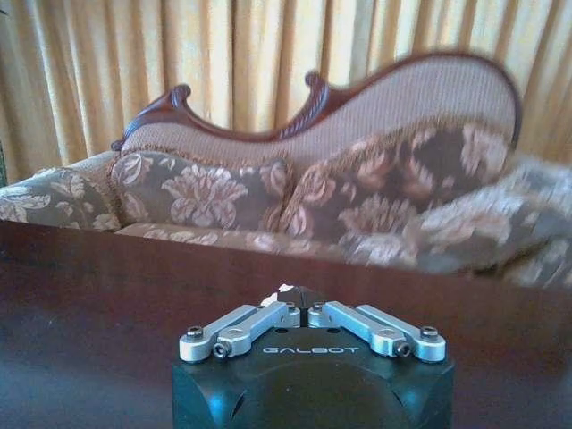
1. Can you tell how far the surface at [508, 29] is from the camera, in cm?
168.7
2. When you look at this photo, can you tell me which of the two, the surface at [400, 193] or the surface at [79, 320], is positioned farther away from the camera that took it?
surface at [400, 193]
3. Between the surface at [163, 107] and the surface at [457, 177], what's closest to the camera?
surface at [457, 177]
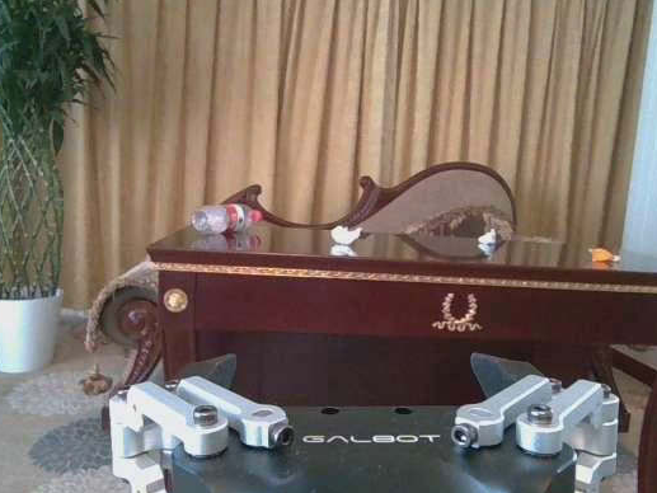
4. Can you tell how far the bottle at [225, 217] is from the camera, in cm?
113.1
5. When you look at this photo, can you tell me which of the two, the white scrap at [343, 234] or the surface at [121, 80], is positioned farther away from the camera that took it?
surface at [121, 80]
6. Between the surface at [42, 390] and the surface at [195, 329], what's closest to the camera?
surface at [195, 329]
